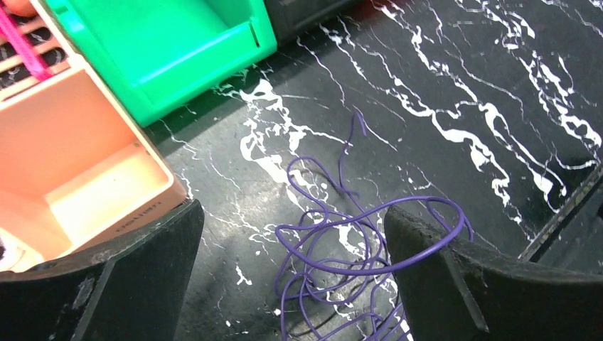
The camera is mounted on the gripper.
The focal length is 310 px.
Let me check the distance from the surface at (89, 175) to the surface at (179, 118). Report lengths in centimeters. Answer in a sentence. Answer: In the real scene, the surface at (89, 175) and the surface at (179, 118) are separated by 7.7 centimeters, point to point.
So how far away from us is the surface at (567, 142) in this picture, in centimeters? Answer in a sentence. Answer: From the viewpoint of this photo, the surface at (567, 142) is 28.4 centimeters away.
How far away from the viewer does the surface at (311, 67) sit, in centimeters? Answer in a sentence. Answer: From the lens, the surface at (311, 67) is about 27.5 centimeters away.
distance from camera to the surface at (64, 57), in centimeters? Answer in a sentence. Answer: The surface at (64, 57) has a depth from the camera of 24.6 centimeters.
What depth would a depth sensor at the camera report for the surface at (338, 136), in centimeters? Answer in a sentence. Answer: The surface at (338, 136) is at a depth of 25.8 centimeters.
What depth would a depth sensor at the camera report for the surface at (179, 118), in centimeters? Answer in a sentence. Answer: Measured from the camera, the surface at (179, 118) is 24.6 centimeters away.
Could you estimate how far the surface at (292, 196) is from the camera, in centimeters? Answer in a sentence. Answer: The camera sees the surface at (292, 196) at a depth of 23.9 centimeters.
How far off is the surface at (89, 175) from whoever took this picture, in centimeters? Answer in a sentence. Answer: In camera coordinates, the surface at (89, 175) has a depth of 22.2 centimeters.
